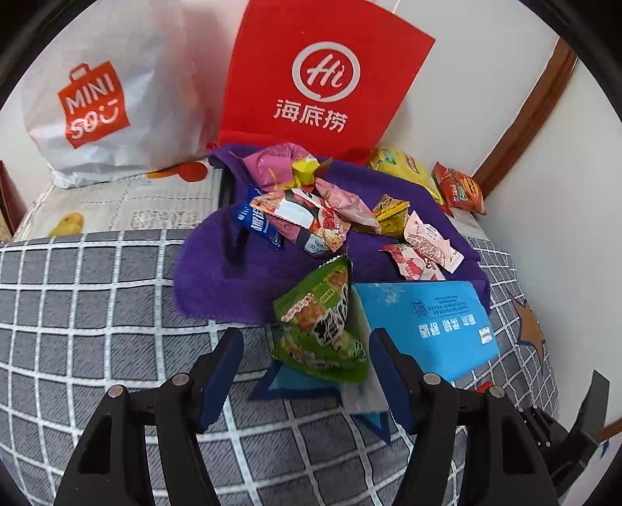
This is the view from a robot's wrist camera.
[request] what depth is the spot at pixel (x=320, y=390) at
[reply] Roughly 16.1 cm.
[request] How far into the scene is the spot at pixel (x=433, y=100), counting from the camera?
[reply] Roughly 34.8 cm.
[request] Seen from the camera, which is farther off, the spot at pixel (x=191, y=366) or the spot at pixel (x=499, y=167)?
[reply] The spot at pixel (x=499, y=167).
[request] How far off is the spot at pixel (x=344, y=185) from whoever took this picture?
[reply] Roughly 32.5 cm.
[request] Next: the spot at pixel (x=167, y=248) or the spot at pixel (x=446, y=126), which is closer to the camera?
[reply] The spot at pixel (x=167, y=248).
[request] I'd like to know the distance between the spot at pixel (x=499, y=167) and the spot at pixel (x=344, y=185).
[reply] Roughly 55.6 cm.
